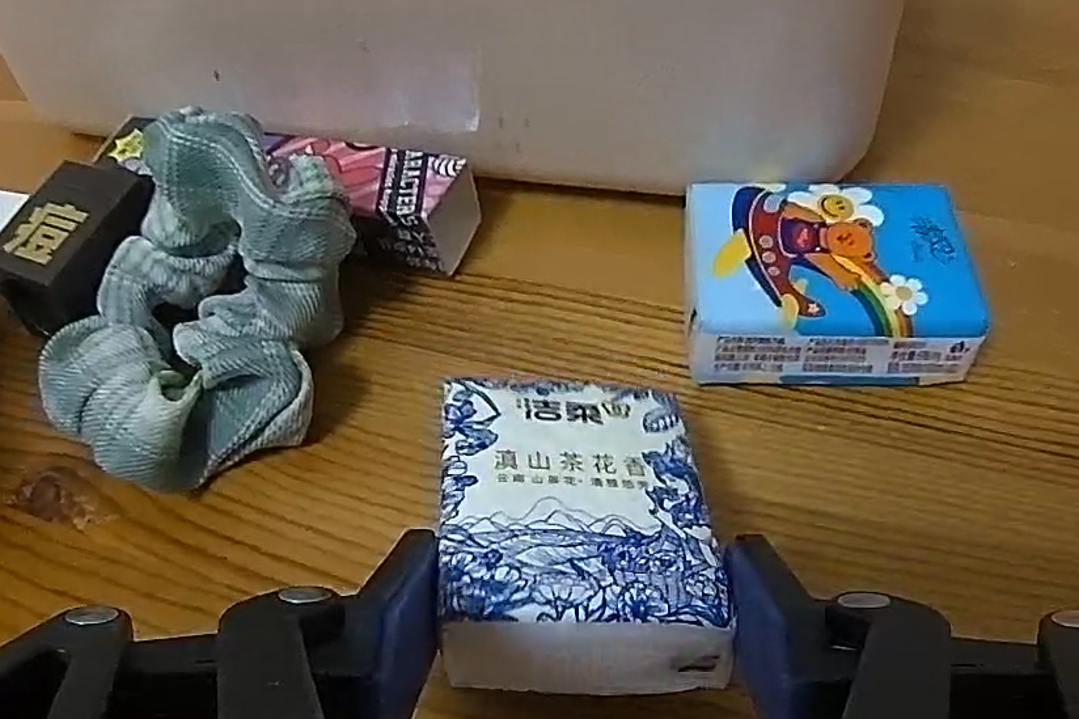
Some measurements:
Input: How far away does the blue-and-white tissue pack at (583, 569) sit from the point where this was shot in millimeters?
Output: 133
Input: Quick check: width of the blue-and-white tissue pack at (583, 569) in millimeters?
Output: 40
